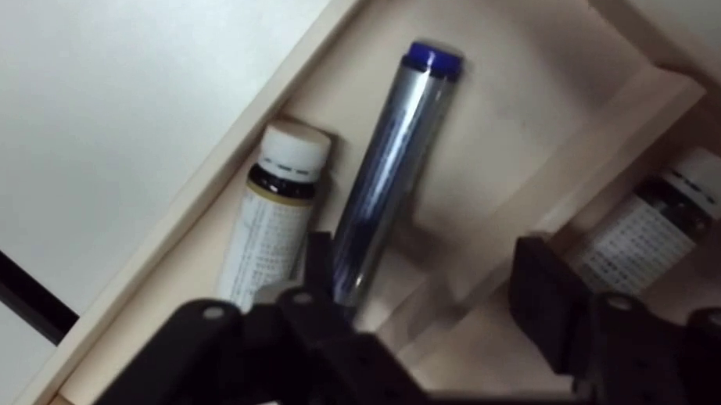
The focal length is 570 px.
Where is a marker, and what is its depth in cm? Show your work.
Location: (392, 163)
Opposite edges: (359, 169), (412, 190)
Size in pixels = sqrt((412 - 359)^2 + (190 - 169)^2) = 57 px
Actual size ≈ 1.9 cm
Distance from the camera = focal length * actual size / size in pixels = 570 * 1.9 / 57 = 19.0 cm
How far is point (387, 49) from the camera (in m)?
0.186
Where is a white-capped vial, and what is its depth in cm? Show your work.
Location: (271, 231)
Opposite edges: (239, 207), (308, 226)
Size in pixels = sqrt((308 - 239)^2 + (226 - 207)^2) = 72 px
Actual size ≈ 2.4 cm
Distance from the camera = focal length * actual size / size in pixels = 570 * 2.4 / 72 = 19.0 cm
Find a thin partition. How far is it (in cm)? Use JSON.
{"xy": [632, 130], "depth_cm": 16.4}
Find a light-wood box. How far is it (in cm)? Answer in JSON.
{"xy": [257, 123], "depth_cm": 17.8}
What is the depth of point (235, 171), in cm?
20.5
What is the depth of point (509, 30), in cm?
17.9
